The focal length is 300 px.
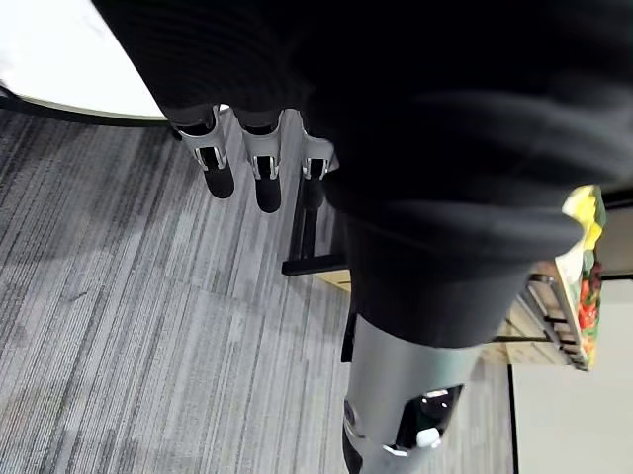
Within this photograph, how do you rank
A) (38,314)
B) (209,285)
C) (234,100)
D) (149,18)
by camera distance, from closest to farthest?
(149,18)
(234,100)
(38,314)
(209,285)

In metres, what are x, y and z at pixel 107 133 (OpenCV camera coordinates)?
(-0.425, -0.222, 0.588)

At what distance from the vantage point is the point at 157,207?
63.9cm

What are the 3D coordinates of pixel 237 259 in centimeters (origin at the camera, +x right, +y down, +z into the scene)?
(-22.0, 3.2, 76.2)

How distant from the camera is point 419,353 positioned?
7.1cm

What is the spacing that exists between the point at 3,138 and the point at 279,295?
0.619 m

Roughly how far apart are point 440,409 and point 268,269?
0.769m

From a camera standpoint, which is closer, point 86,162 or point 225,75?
point 225,75

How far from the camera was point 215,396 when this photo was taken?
668 mm

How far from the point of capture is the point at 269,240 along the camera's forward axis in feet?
2.769

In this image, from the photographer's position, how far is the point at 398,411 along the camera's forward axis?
82mm

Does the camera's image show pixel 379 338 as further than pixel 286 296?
No

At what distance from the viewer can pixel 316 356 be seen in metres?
0.908

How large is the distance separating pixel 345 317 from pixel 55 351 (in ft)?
2.453

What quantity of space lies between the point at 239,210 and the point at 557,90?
2.584 ft

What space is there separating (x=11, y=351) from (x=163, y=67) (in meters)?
0.608

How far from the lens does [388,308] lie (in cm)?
6.9

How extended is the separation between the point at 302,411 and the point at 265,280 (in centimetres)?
38.2

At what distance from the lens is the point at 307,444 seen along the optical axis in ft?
2.740

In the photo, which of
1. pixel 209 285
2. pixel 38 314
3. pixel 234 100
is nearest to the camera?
pixel 234 100

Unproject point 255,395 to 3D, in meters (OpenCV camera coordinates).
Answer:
(-0.170, 0.368, 0.742)

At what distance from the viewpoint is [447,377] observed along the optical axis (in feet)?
0.245

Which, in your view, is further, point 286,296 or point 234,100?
point 286,296
